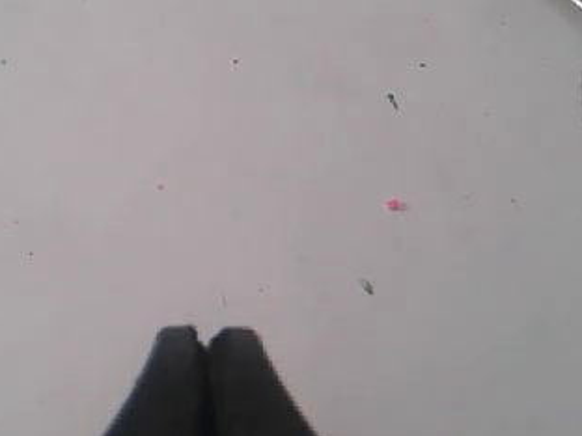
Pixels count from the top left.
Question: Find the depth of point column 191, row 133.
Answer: That's 289 millimetres.

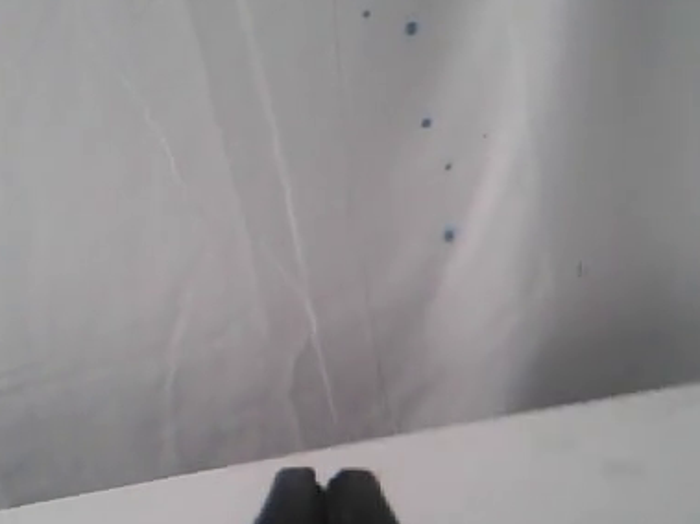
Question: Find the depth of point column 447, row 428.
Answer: That's 781 millimetres.

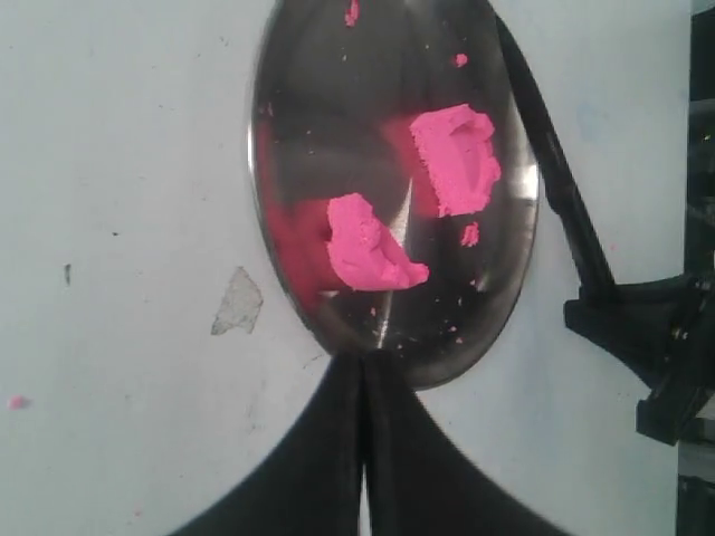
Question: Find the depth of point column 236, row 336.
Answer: That's 249 millimetres.

